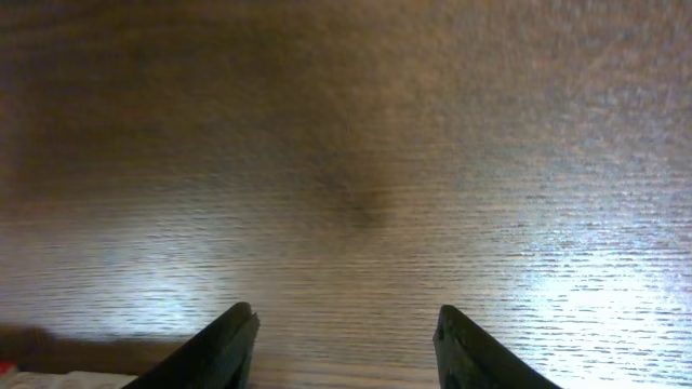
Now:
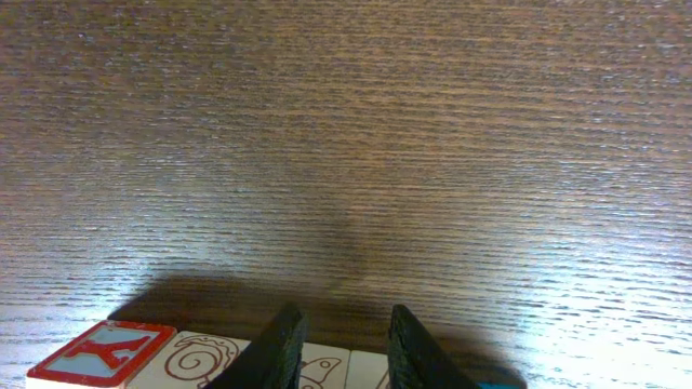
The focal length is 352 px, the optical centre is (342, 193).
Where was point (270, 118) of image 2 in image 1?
[20, 227]
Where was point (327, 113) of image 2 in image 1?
[54, 221]
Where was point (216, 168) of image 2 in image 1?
out of view
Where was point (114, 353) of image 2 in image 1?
out of view
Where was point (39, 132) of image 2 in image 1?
out of view
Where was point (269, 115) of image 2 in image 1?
[18, 224]
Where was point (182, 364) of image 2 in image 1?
out of view
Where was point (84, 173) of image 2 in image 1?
out of view
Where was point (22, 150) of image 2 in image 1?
out of view
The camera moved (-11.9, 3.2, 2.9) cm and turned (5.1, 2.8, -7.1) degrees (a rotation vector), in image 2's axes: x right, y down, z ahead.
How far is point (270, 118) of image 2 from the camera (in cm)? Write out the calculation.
In image 1: (20, 227)
Lens distortion: small
Without the rotation = (20, 227) rotated by (-5.1, -2.8, 7.1) degrees = (-20, 218)
Disparity in x = -20 - 270 = -290 px
Pixels from centre = -20 - 342 = -362 px
Depth = (focal length * move right - pixels from centre * move ahead) / disparity = (352 * (-11.9) - (-362) * 2.9) / (-290) = (-4188.8 - (-1049.8)) / (-290) = -3139 / (-290) = 10.8 cm
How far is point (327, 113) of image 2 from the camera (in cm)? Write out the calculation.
In image 1: (54, 221)
Lens distortion: small
Without the rotation = (54, 221) rotated by (-5.1, -2.8, 7.1) degrees = (19, 216)
Disparity in x = 19 - 327 = -308 px
Pixels from centre = 19 - 342 = -323 px
Depth = (focal length * move right - pixels from centre * move ahead) / disparity = (352 * (-11.9) - (-323) * 2.9) / (-308) = (-4188.8 - (-936.7)) / (-308) = -3252.1 / (-308) = 10.6 cm
